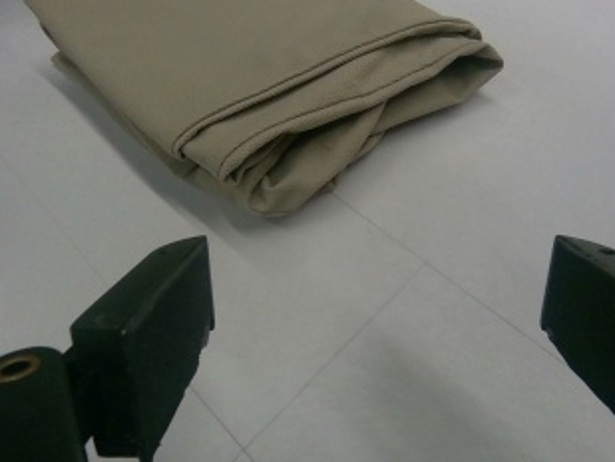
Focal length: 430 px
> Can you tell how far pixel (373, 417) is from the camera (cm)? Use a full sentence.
The camera is separated from pixel (373, 417) by 13.8 centimeters.
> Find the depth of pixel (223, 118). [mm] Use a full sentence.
Pixel (223, 118) has a depth from the camera of 167 millimeters.
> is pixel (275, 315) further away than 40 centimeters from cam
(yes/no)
no
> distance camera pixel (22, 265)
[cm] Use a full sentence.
Looking through the camera, pixel (22, 265) is about 18.5 centimeters away.
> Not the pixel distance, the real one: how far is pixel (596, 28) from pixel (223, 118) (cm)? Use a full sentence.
The distance of pixel (596, 28) from pixel (223, 118) is about 22.8 centimeters.
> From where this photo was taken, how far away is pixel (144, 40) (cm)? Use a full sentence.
Looking through the camera, pixel (144, 40) is about 21.2 centimeters away.
